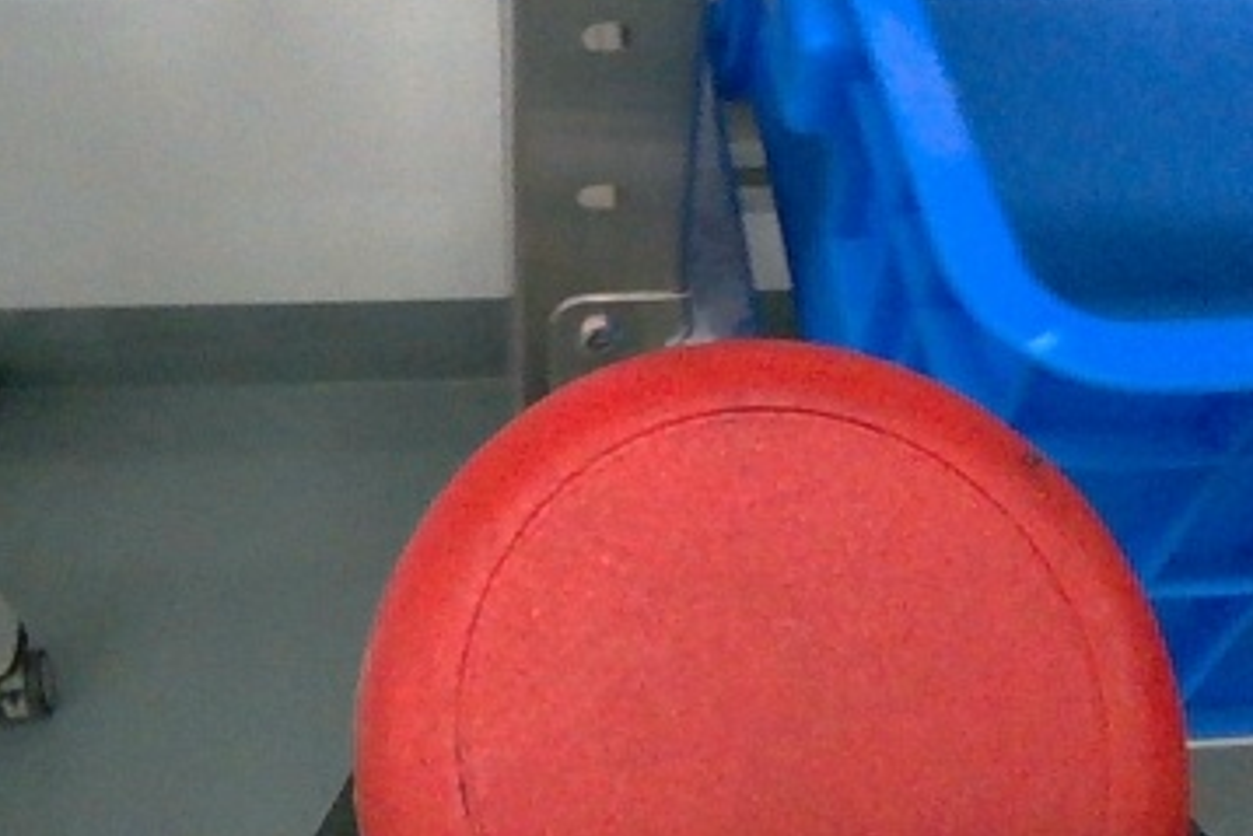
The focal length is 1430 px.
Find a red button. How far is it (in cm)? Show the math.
Position in the image: (771, 732)
Opposite edges: (358, 731), (1184, 731)
Apparent size = 1184 - 358 = 826 px
Actual size ≈ 3.7 cm
Distance = focal length · actual size / apparent size = 1430 · 3.7 / 826 = 6.4 cm
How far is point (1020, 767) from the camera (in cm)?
6.1
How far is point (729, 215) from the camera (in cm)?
43.3
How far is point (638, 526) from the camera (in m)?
0.064
